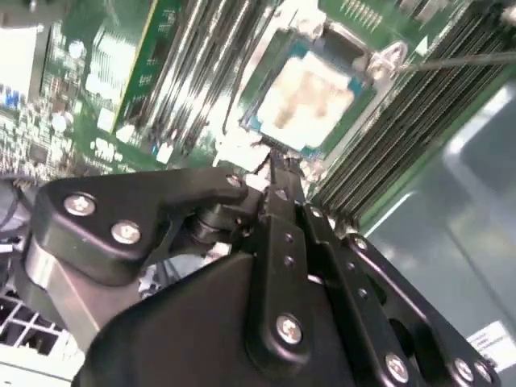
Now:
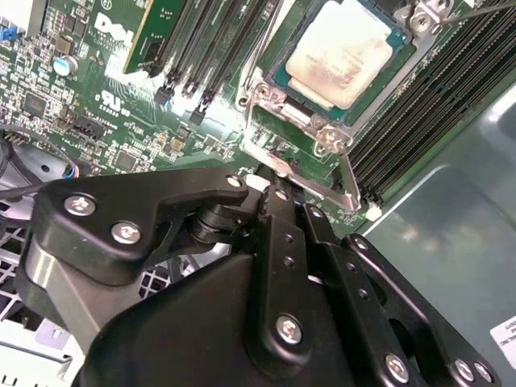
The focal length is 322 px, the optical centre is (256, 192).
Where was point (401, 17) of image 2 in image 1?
[359, 66]
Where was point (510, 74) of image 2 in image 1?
[468, 109]
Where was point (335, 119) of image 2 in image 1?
[309, 155]
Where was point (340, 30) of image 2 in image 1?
[304, 80]
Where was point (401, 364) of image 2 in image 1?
on the gripper
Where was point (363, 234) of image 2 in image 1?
hidden
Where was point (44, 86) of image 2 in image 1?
[45, 137]
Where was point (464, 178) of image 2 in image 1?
[430, 206]
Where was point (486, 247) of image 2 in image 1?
[444, 274]
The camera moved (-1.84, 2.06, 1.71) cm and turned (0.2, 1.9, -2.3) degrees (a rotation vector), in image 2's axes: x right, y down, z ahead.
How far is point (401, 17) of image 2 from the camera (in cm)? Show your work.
In image 1: (359, 66)
Lens distortion: small
With the camera's turn undone = (359, 66) rotated by (-0.2, -1.9, 2.3) degrees = (352, 73)
Parallax in y = 73 - 17 = 56 px
Pixels from centre = 73 - 192 = -119 px
Depth = (focal length · move down - pixels from centre · move ahead) / parallax = (322 · 2.06 - (-119) · 1.71) / 56 = (663.32 - (-203.49)) / 56 = 866.81 / 56 = 15.5 cm
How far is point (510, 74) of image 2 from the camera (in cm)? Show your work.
In image 1: (468, 109)
Lens distortion: small
With the camera's turn undone = (468, 109) rotated by (-0.2, -1.9, 2.3) degrees = (456, 120)
Parallax in x = 456 - 510 = -54 px
Pixels from centre = 456 - 256 = 200 px
Depth = (focal length · move right - pixels from centre · move ahead) / parallax = (322 · (-1.84) - 200 · 1.71) / (-54) = (-592.48 - 342) / (-54) = -934.48 / (-54) = 17.3 cm
